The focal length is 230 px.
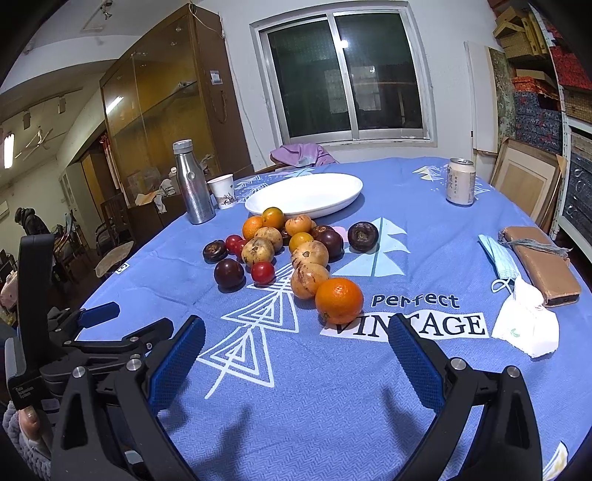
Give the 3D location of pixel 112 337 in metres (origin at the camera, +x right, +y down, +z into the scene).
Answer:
(-0.270, 0.125, 0.232)

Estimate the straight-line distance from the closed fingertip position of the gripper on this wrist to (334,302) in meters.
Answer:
0.075

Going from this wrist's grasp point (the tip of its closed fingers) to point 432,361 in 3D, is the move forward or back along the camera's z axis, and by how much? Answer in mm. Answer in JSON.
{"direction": "back", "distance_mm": 62}

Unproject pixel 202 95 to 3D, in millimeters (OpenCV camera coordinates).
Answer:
(-576, -948, 1052)

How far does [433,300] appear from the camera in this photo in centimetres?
20.1

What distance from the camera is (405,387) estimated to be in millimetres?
138

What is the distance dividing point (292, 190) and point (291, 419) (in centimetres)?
51.6

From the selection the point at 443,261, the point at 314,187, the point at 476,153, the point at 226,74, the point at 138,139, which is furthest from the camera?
the point at 138,139

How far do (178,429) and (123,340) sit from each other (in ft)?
0.304

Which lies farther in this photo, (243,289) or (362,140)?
(362,140)

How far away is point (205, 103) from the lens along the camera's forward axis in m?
1.089

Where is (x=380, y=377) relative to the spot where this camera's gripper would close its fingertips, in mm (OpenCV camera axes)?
(65, 62, 23)

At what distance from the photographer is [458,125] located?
42.66 inches

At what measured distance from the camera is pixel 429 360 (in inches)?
2.72

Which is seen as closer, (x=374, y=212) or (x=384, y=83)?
(x=374, y=212)

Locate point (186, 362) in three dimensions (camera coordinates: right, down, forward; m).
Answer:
(-0.050, 0.049, 0.084)

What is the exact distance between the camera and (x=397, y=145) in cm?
133.3

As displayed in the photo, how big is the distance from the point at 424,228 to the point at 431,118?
4.689 feet

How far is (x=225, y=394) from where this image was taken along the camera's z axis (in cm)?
16.2

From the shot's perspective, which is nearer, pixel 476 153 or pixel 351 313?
pixel 351 313

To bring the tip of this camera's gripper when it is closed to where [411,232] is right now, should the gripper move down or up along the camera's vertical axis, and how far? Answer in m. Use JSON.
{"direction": "up", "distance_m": 0.067}

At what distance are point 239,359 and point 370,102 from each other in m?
1.722

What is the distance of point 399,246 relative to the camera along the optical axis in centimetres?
30.1

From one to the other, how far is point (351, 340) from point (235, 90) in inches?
71.43

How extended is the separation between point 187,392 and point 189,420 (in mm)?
30

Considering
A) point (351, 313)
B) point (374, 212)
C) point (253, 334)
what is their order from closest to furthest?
point (351, 313) → point (253, 334) → point (374, 212)

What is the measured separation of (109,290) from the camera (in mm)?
333
